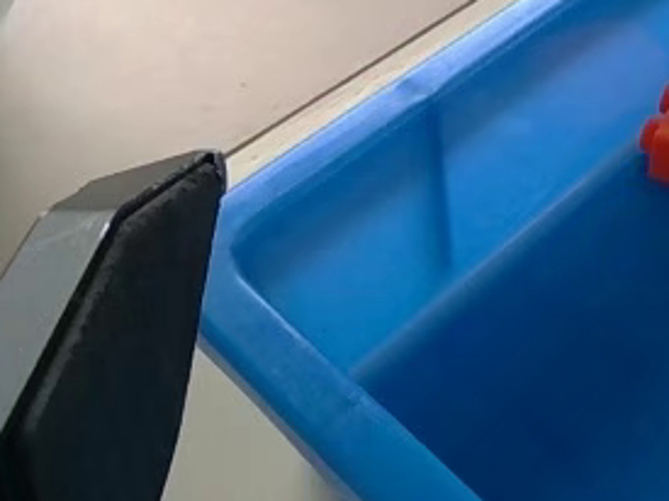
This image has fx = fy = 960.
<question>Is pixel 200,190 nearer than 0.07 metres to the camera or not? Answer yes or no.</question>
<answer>no</answer>
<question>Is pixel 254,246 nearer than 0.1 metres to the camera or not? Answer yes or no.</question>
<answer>no</answer>
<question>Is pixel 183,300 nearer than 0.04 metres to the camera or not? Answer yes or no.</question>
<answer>no</answer>
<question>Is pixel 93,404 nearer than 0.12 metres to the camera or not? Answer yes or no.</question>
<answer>yes</answer>
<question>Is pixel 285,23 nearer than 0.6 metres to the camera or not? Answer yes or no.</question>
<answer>yes</answer>
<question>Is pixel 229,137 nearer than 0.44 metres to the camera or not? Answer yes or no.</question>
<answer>yes</answer>
